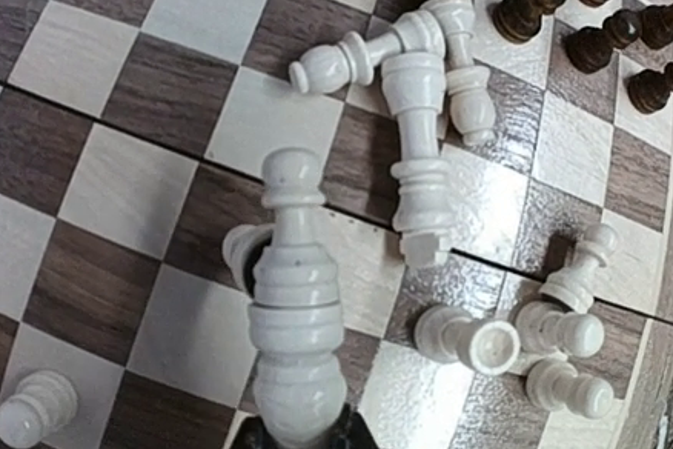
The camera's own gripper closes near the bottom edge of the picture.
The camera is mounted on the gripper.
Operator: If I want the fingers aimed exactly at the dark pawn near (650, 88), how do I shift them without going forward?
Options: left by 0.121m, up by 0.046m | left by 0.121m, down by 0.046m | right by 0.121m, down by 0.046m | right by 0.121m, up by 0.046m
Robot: right by 0.121m, up by 0.046m
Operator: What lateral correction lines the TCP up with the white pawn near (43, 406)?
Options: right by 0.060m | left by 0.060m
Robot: left by 0.060m
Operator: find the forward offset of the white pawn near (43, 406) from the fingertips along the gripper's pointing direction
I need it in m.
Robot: 0.008m
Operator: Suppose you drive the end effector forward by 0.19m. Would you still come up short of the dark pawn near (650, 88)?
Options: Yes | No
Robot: No
